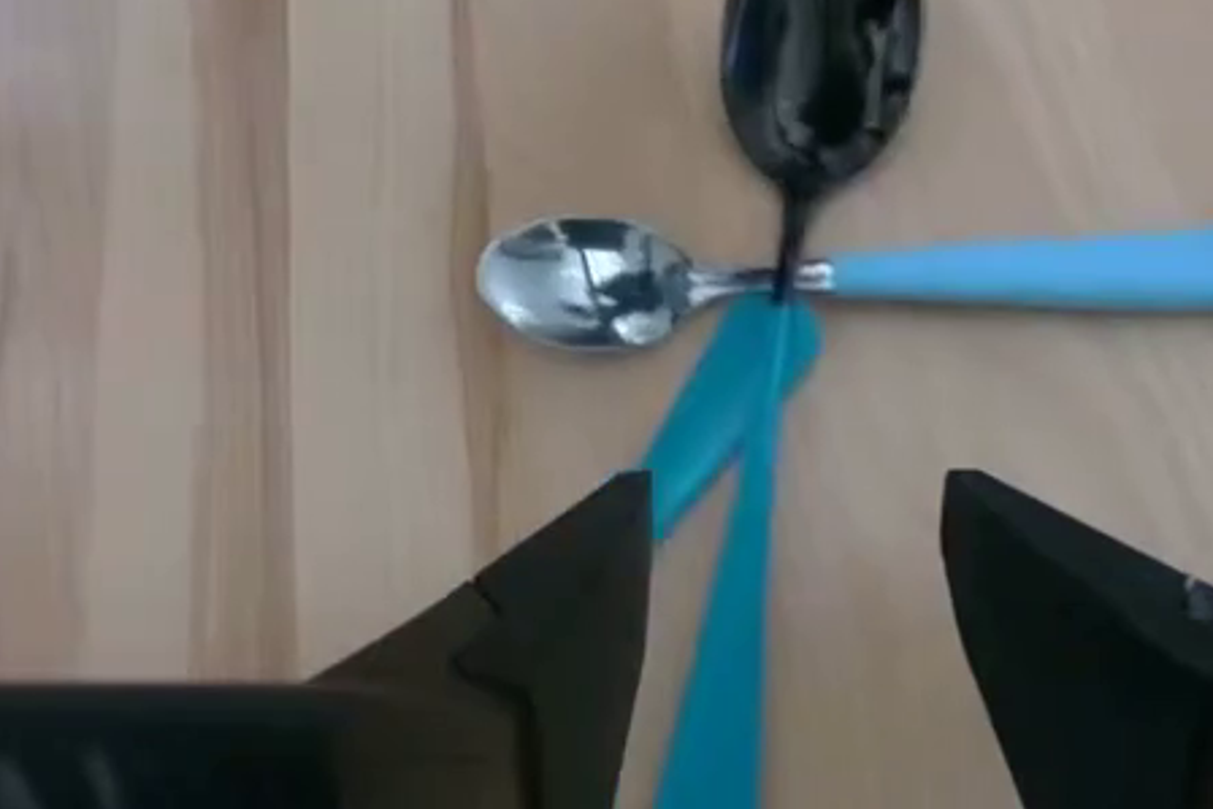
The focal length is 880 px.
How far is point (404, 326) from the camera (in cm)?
18.8
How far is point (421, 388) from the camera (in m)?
0.18
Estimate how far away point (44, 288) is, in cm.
20.5
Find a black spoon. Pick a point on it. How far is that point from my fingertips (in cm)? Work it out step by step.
Where the fingertips would meet: at (795, 504), depth ≈ 10.9 cm
Black spoon: at (824, 6), depth ≈ 17.1 cm
Ahead = object depth - fingertip depth = 17.1 - 10.9 = 6.2 cm
Right of the fingertips ≈ 1.2 cm
Down from the fingertips ≈ -8.6 cm
Distance = √(ahead² + right² + down²) = √(6.2² + 1.2² + (-8.6)²) = 10.7 cm
